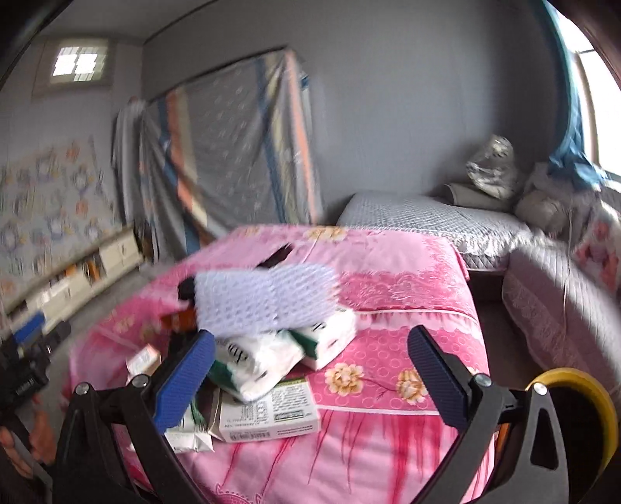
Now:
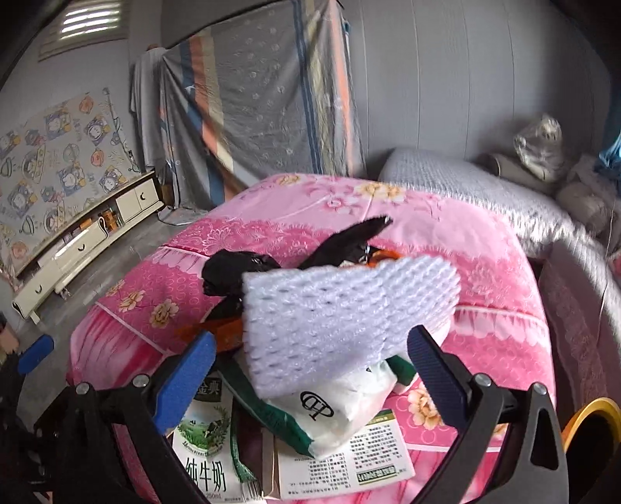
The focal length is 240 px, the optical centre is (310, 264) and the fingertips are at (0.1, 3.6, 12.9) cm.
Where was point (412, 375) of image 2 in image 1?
[315, 347]
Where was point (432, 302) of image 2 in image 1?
[310, 290]
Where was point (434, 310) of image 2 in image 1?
[313, 296]
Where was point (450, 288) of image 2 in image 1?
[325, 282]
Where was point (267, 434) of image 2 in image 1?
[216, 392]
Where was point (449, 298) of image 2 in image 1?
[327, 289]
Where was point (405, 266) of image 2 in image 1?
[289, 268]
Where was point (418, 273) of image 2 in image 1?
[298, 271]
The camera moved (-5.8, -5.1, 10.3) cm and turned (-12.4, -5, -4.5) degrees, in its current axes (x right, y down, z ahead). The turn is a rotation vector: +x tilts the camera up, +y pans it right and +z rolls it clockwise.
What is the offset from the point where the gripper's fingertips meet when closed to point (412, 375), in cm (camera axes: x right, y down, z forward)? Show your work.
Match in image 1: (315, 347)
Lens distortion: too large to triangulate
Depth by eye ≈ 16.1 cm
Right of the camera ≈ 8.0 cm
Down from the camera ≈ 8.8 cm
From the fingertips = (right, down, depth) − fingertips = (8.0, 8.8, 16.1) − (0.1, 3.6, 12.9) = (7.9, 5.2, 3.2) cm
Between the fingers? no
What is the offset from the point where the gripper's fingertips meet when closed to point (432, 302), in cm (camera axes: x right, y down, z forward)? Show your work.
Match in image 1: (310, 290)
Lens distortion: too large to triangulate
Depth by eye ≈ 13.8 cm
Right of the camera ≈ 7.8 cm
Down from the camera ≈ 2.4 cm
From the fingertips = (right, down, depth) − fingertips = (7.8, 2.4, 13.8) − (0.1, 3.6, 12.9) = (7.7, -1.2, 0.9) cm
Between the fingers? no
